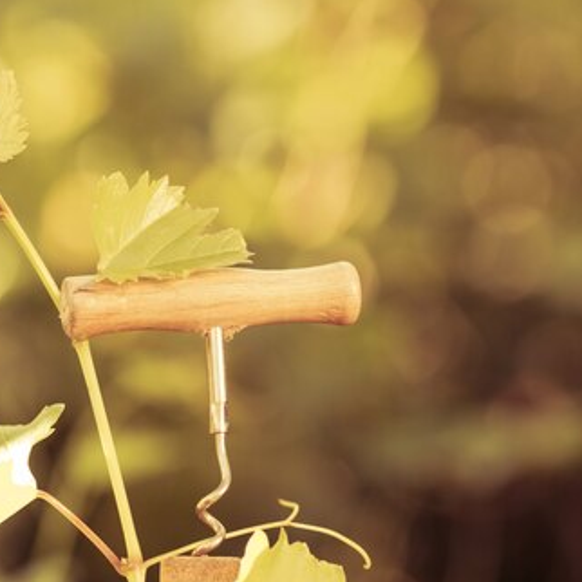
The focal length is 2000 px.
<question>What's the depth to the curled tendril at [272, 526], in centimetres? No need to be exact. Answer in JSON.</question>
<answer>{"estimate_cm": 63}</answer>
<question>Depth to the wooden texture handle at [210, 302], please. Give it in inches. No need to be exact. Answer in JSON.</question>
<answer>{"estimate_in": 24}</answer>
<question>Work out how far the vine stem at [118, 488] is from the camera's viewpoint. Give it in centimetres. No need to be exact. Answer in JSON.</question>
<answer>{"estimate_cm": 58}</answer>
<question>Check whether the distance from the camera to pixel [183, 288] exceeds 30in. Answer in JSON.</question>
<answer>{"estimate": false}</answer>
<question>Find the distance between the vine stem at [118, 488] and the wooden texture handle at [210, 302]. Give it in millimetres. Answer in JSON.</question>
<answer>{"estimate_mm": 64}</answer>
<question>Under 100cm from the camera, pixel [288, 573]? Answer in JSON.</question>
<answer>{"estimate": true}</answer>
